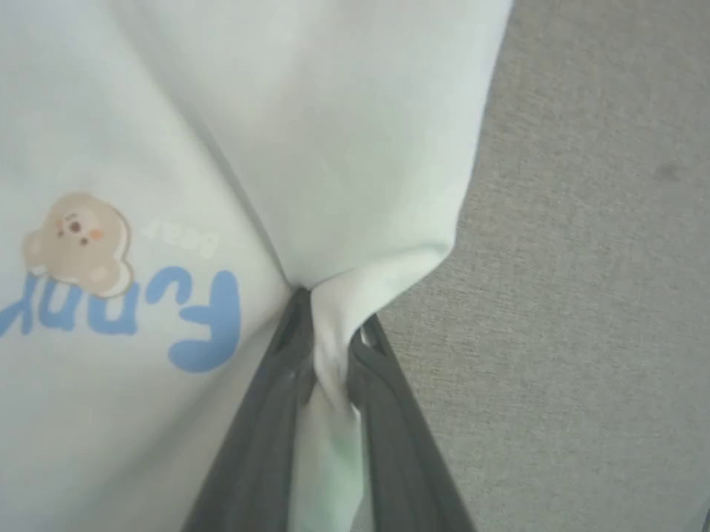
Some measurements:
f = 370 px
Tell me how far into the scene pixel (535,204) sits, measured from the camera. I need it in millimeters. 158
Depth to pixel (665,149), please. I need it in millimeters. 181
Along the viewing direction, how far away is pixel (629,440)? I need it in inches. 7.5
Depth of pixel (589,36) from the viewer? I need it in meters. 0.163
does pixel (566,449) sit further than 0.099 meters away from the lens Yes.
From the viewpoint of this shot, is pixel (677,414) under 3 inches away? No.
